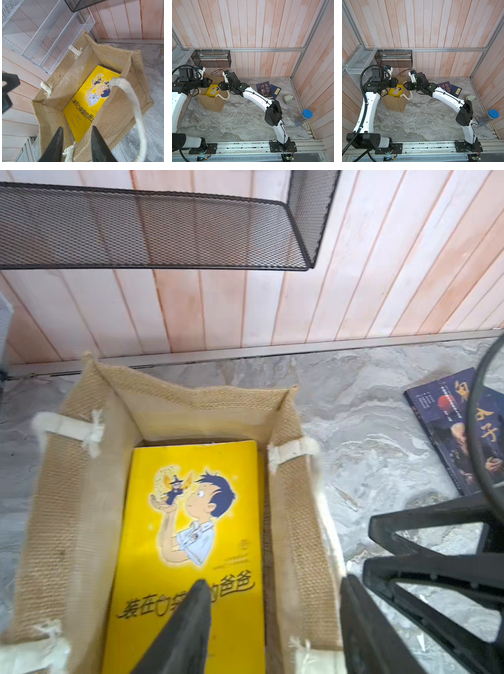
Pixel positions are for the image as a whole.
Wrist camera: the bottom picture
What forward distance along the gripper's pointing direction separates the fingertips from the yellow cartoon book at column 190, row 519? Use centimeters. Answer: 16.5 centimeters
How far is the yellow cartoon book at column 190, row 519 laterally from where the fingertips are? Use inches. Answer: 3.5 inches left
